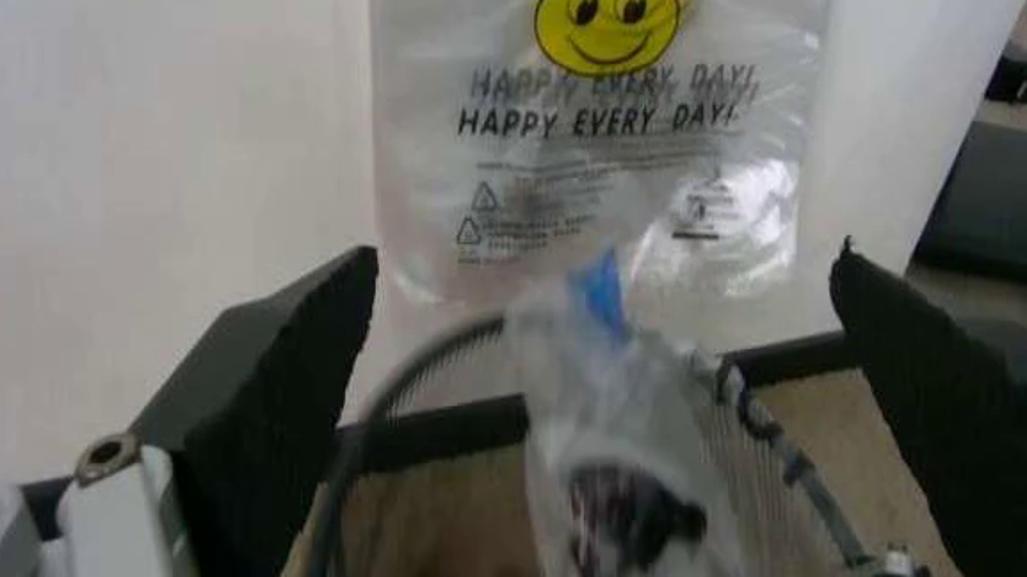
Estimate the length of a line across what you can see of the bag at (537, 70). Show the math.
Physical size: about 33.3 cm
Edge pixels: (374, 70), (817, 70)
Size in pixels = 817 - 374 = 443 px
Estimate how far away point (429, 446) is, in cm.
58.8
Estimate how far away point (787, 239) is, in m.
0.477
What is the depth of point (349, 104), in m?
0.409
